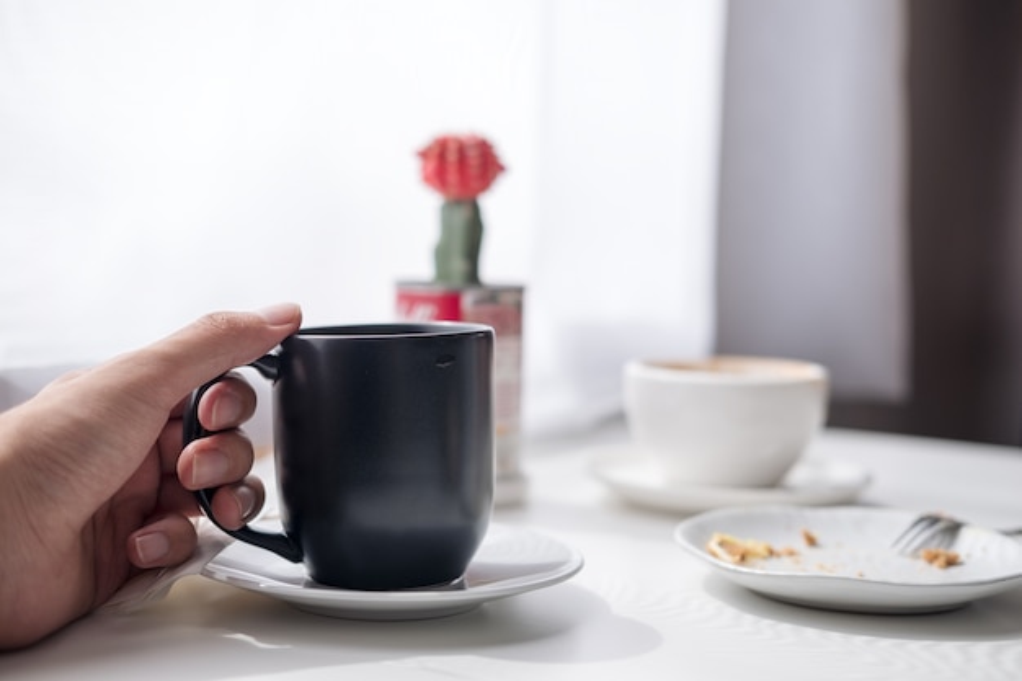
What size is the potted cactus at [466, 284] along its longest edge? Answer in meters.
0.197m

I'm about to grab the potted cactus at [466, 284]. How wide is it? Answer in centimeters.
6.6cm

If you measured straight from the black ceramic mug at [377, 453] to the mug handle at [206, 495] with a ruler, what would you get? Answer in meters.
0.070m

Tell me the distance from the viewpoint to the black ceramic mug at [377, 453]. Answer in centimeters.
69.3cm

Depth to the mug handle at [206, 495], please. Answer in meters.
0.708m

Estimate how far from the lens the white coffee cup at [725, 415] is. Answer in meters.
0.960m

